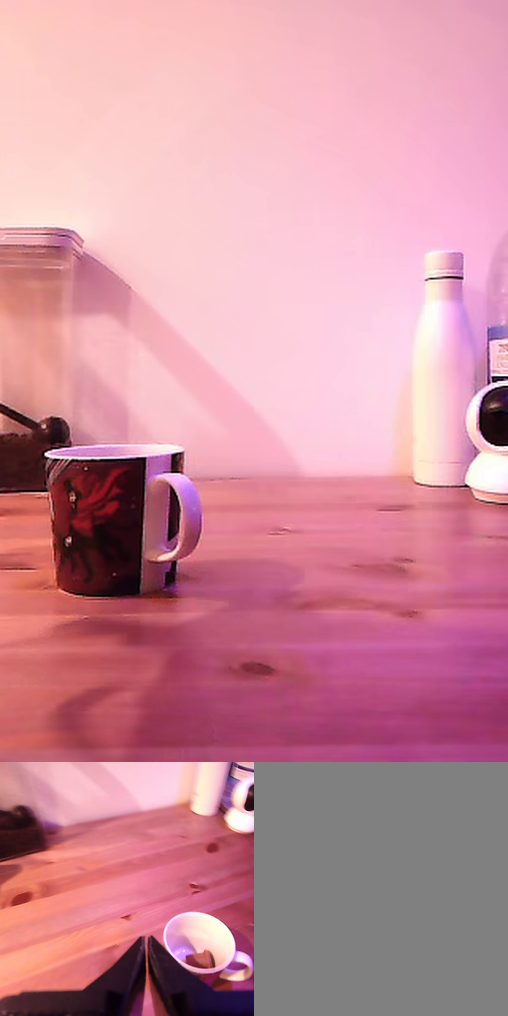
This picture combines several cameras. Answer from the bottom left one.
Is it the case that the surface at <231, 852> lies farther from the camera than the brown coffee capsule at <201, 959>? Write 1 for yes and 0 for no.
1
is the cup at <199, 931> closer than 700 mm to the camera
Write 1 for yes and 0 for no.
1
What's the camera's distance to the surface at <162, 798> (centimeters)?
67.4 cm.
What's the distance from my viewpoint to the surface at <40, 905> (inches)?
16.9 in.
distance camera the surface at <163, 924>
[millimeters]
393 mm.
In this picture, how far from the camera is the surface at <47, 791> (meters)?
0.549 m.
